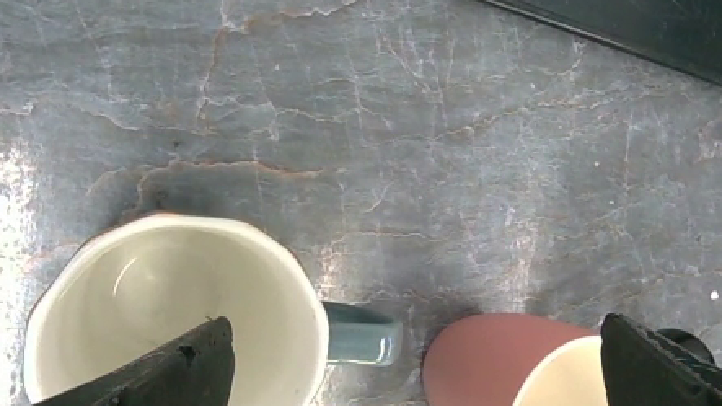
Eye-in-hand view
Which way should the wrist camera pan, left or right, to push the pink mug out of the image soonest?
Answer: Left.
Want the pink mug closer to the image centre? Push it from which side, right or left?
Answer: Right.
